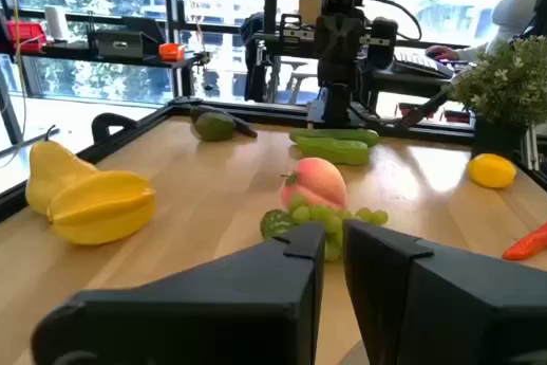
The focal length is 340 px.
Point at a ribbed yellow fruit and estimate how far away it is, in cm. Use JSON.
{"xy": [101, 210], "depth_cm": 34.3}
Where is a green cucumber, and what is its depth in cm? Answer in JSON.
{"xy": [347, 152], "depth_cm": 59.9}
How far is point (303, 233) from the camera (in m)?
0.092
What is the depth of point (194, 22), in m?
2.614
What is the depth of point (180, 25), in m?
2.531
